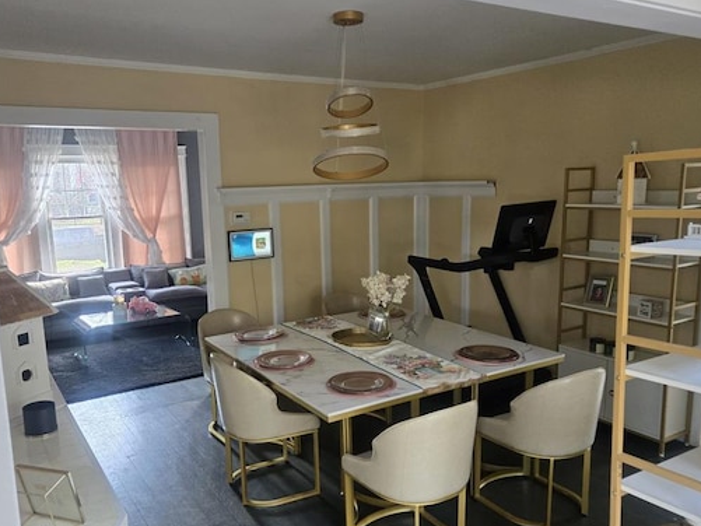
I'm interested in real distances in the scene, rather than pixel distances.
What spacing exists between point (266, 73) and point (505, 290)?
2732mm

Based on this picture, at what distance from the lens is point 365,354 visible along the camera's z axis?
3403 mm

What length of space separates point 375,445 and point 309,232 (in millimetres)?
2999

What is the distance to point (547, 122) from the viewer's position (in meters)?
4.55

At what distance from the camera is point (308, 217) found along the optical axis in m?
5.23

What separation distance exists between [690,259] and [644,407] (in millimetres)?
985

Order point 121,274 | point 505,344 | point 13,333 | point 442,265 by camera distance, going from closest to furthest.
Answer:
point 13,333 < point 505,344 < point 442,265 < point 121,274

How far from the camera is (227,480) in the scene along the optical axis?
336 centimetres

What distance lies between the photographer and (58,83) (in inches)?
159

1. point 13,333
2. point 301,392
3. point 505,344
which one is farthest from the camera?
point 505,344

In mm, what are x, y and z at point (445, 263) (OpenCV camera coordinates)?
(684, 9, 4209)

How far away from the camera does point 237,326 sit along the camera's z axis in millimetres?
4247

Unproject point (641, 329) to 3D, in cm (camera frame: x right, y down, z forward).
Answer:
(197, 46, 400)

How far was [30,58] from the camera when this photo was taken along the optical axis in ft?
12.8

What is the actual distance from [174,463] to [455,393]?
1.84 m

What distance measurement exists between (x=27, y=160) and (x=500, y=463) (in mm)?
6783

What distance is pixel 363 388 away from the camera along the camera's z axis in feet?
9.26

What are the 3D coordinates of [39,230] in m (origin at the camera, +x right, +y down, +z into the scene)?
(-4.17, -0.44, 7.60)

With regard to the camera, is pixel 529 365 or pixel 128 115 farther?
pixel 128 115

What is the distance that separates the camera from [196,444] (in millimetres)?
3867

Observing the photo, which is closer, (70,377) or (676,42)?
(676,42)

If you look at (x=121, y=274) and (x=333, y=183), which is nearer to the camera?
(x=333, y=183)

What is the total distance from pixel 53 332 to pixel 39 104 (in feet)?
11.0
